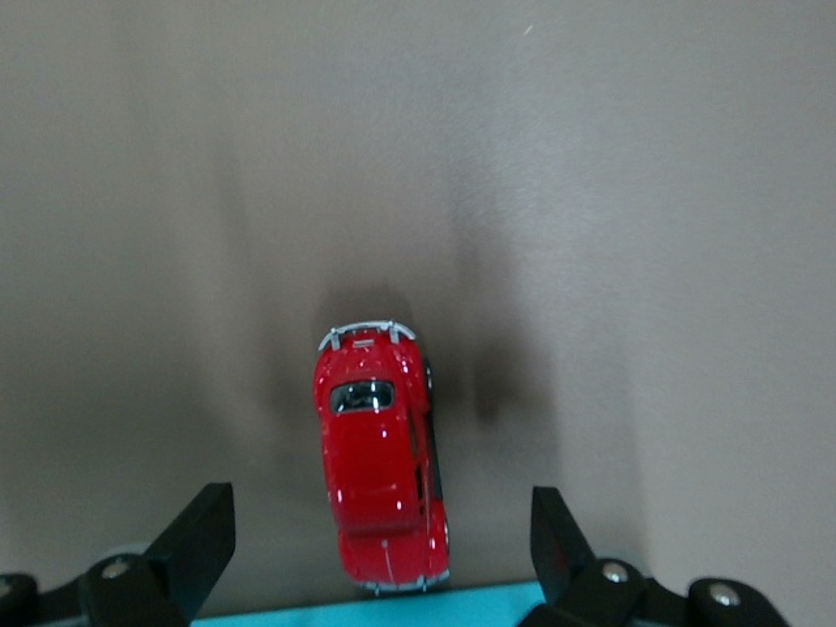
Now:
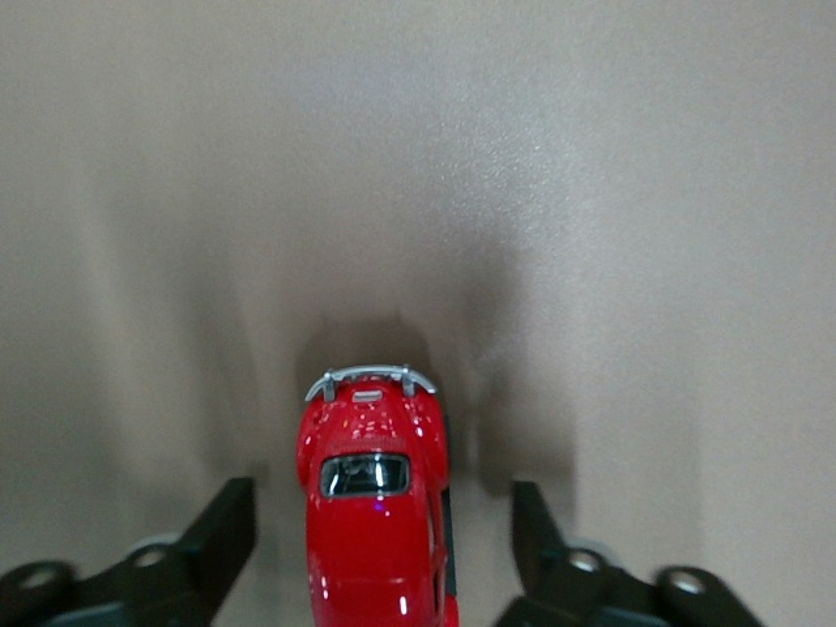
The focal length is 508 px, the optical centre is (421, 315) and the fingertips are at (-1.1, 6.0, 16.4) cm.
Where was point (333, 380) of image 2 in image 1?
[338, 333]
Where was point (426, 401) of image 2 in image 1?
[408, 346]
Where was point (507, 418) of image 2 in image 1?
[475, 362]
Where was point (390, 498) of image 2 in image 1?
[380, 410]
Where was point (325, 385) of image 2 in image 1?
[332, 338]
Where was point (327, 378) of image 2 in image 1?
[333, 332]
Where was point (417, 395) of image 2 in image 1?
[401, 341]
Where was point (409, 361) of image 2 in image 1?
[395, 316]
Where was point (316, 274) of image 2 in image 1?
[323, 254]
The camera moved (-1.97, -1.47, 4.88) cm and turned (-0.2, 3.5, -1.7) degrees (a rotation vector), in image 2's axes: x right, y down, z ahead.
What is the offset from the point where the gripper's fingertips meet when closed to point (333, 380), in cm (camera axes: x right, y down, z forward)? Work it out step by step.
In image 1: (338, 333)
Lens distortion: small
With the camera's turn undone = (338, 333) rotated by (0.2, -3.5, 1.7) degrees = (305, 328)
Disparity in y = 328 - 380 = -52 px
Pixels from centre = 328 - 315 = 13 px
Depth = (focal length × move down - pixels from centre × move ahead) / disparity = (508 × (-1.47) - 13 × 4.88) / (-52) = (-746.76 - 63.44) / (-52) = -810.2 / (-52) = 15.6 cm
Right of the camera = (x - centre x) × depth / focal length = (333 - 421) × 15.6 / 508 = -2.7 cm
Down from the camera = (y - centre y) × depth / focal length = (380 - 315) × 15.6 / 508 = 2.0 cm
From the fingertips = (right, down, depth) - fingertips = (-2.7, 2.0, 15.6) - (-1.1, 6.0, 16.4) = (-1.6, -4.0, -0.8) cm
Between the fingers? no
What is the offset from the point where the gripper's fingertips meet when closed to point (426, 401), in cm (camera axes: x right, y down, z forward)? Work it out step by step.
In image 1: (408, 346)
Lens distortion: small
With the camera's turn undone = (408, 346) rotated by (0.2, -3.5, 1.7) degrees = (376, 343)
Disparity in y = 343 - 401 = -58 px
Pixels from centre = 343 - 315 = 28 px
Depth = (focal length × move down - pixels from centre × move ahead) / disparity = (508 × (-1.47) - 28 × 4.88) / (-58) = (-746.76 - 136.64) / (-58) = -883.4 / (-58) = 15.2 cm
Right of the camera = (x - centre x) × depth / focal length = (426 - 421) × 15.2 / 508 = 0.1 cm
Down from the camera = (y - centre y) × depth / focal length = (401 - 315) × 15.2 / 508 = 2.6 cm
From the fingertips = (right, down, depth) - fingertips = (0.1, 2.6, 15.2) - (-1.1, 6.0, 16.4) = (1.2, -3.4, -1.2) cm
Between the fingers? no
